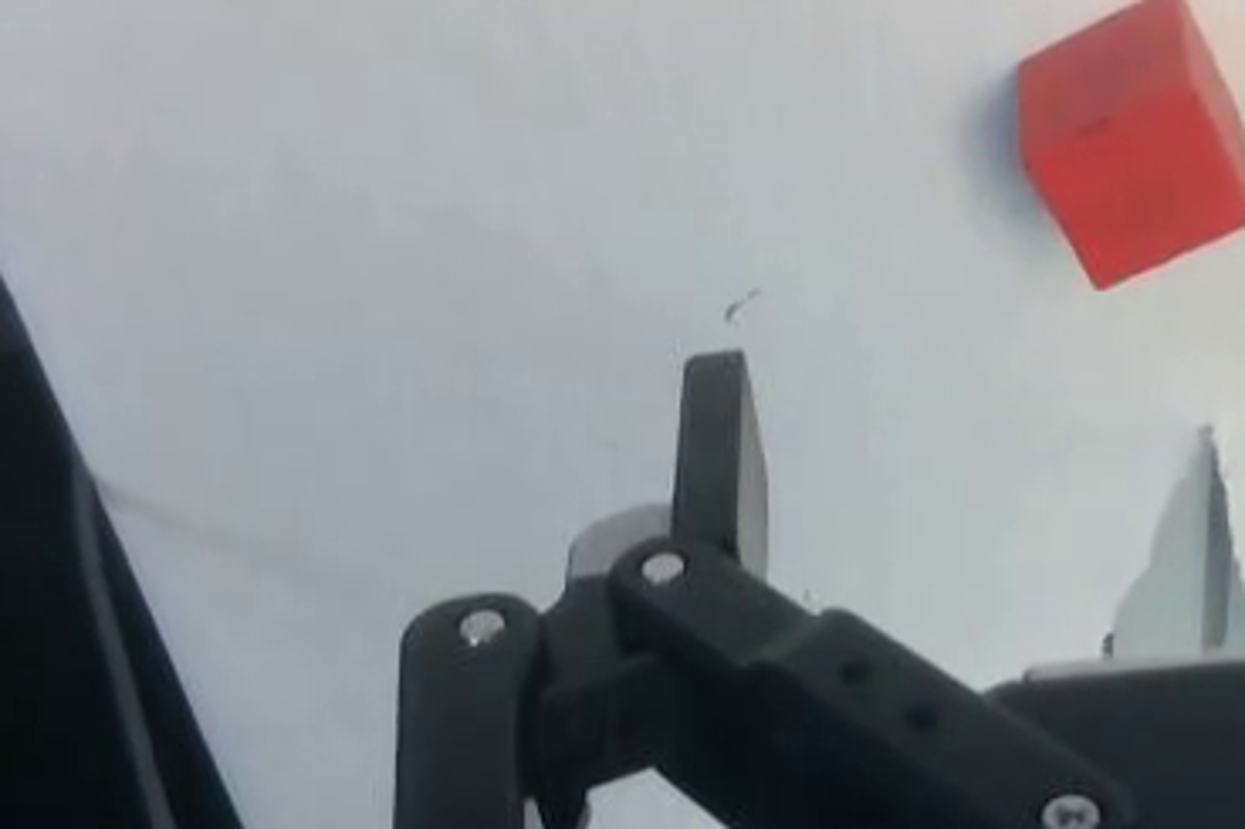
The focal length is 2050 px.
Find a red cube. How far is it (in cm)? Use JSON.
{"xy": [1135, 133], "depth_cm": 53.5}
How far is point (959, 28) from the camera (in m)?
0.57
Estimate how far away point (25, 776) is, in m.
1.38
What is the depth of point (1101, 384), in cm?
65.7
